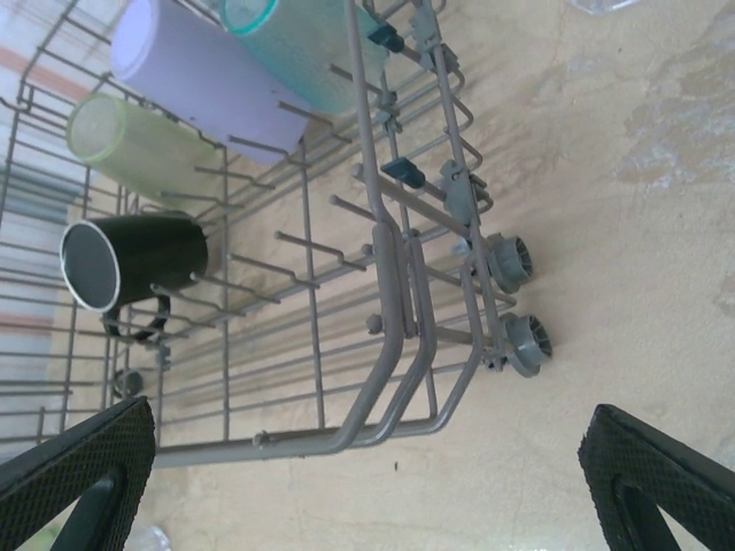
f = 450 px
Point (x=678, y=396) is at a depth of 21.3 cm.
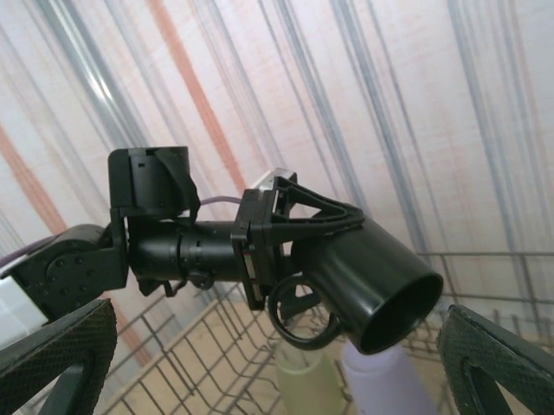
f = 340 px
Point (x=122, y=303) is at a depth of 84.8 cm.
